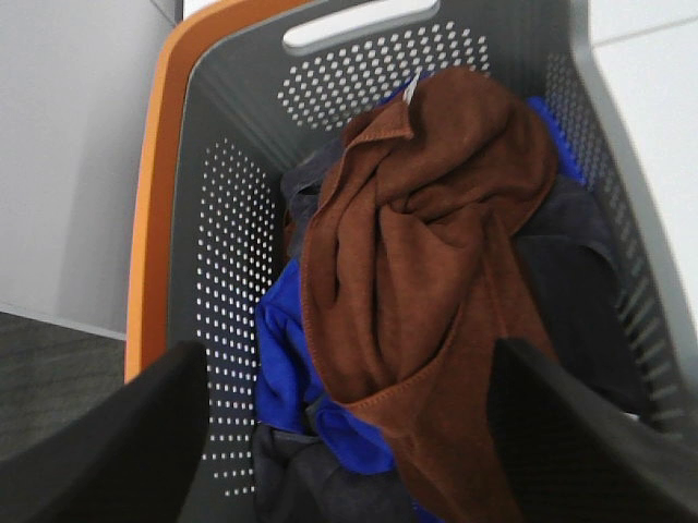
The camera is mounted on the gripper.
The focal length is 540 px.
<question>Based on this photo, what's the distance between the point at (274,27) and the point at (686,218), in inches?</question>
<answer>approx. 13.2 inches</answer>
<question>For this image, is the point at (377,328) less than 29 inches away from the camera? (Y/N)</question>
<answer>Y</answer>
<question>The point at (425,245) — depth, in inches?</question>
<answer>approx. 11.9 inches</answer>
<question>Let me know the depth of the point at (513,218). Answer in inches.</question>
<answer>approx. 13.6 inches</answer>
<question>What depth would a depth sensor at the camera report for the point at (686,218), in inches?</question>
<answer>approx. 16.1 inches</answer>
<question>please estimate depth for the point at (274,27)
Answer in inches.</question>
<answer>approx. 14.9 inches</answer>
